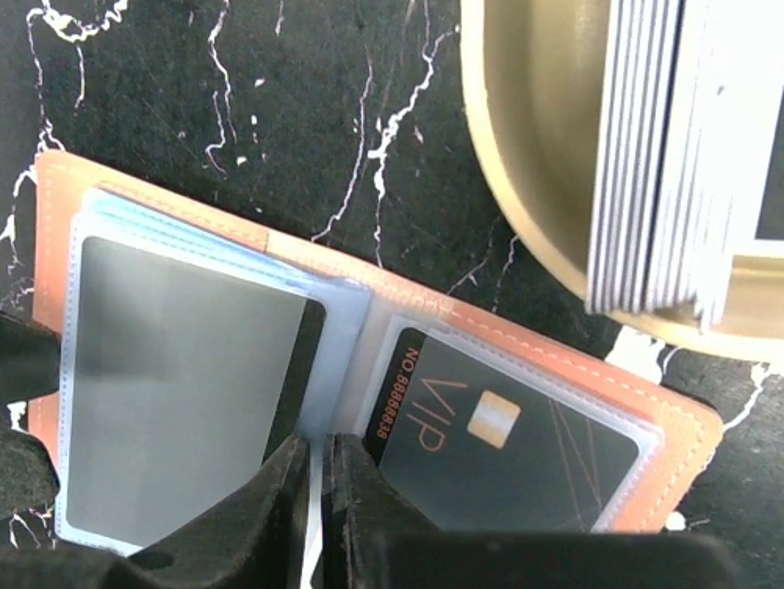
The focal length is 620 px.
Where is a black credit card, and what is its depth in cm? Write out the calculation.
Position in the image: (485, 455)
Endpoints: (375, 402), (601, 513)
Size in pixels = sqrt((601 - 375)^2 + (513 - 402)^2) = 252 px
True size: about 5.2 cm
Distance = focal length * true size / size in pixels = 620 * 5.2 / 252 = 12.8 cm
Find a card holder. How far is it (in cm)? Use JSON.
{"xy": [517, 378], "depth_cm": 12.4}
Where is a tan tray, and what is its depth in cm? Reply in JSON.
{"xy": [531, 47], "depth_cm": 10.0}
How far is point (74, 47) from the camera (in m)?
0.143
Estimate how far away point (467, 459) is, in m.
0.133
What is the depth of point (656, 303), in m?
0.064
